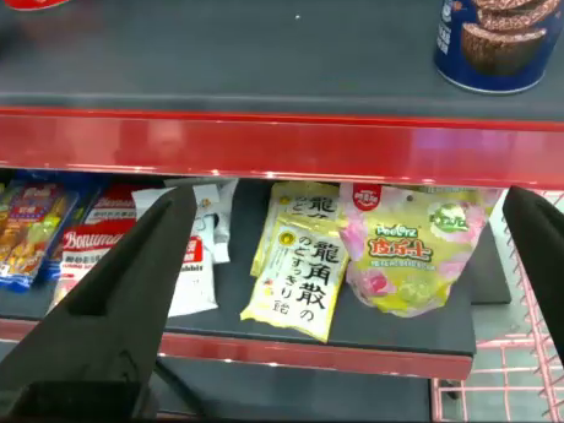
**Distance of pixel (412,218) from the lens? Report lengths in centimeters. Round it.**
Around 48 cm

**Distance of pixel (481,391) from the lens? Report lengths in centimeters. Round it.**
Around 91 cm

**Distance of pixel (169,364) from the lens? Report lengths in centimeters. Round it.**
Around 100 cm

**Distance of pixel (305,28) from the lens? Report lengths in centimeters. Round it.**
Around 29 cm

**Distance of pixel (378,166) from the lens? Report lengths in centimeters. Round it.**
Around 24 cm

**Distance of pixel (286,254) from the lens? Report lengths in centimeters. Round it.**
Around 64 cm

